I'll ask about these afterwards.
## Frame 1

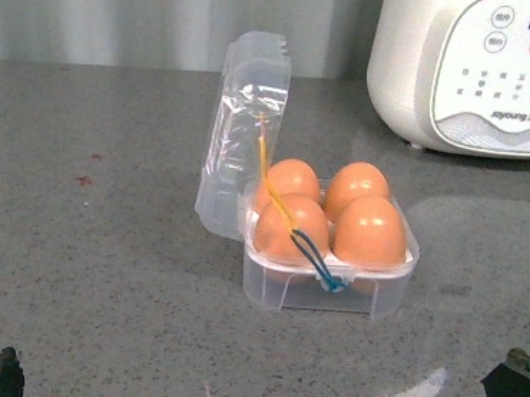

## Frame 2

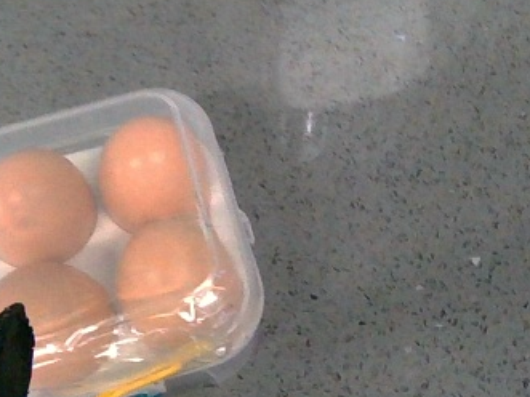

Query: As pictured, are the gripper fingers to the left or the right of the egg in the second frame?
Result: right
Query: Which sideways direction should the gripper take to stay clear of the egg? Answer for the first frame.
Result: left
